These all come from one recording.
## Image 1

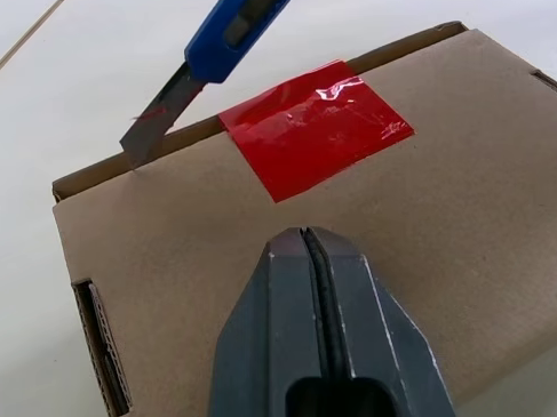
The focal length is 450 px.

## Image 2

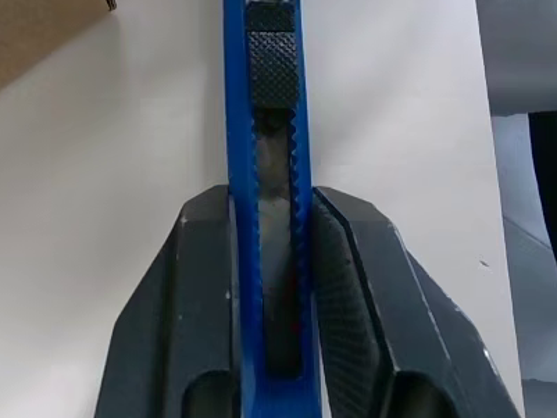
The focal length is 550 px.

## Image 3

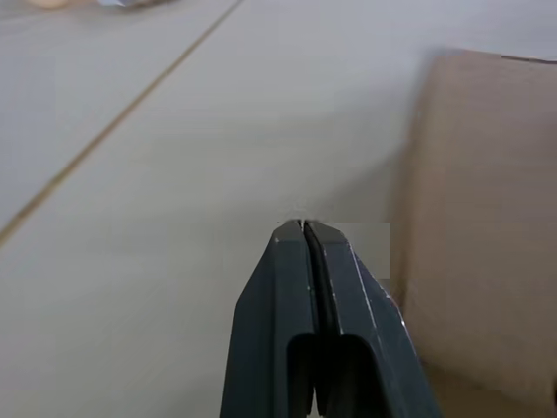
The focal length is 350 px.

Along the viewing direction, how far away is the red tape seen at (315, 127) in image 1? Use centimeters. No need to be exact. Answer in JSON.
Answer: {"result_cm": 13}
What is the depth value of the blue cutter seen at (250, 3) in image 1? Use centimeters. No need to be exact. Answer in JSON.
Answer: {"result_cm": 11}
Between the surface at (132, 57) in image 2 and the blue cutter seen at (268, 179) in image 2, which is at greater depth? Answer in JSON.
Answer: {"result": "surface at (132, 57) in image 2"}
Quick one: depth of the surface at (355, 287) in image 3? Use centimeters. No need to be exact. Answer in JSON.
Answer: {"result_cm": 6}
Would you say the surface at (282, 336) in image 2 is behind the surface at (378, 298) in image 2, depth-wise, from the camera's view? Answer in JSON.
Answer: {"result": true}
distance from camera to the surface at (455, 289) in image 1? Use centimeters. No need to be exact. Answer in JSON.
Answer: {"result_cm": 10}
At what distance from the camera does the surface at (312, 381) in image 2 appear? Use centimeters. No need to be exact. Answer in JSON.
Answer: {"result_cm": 9}
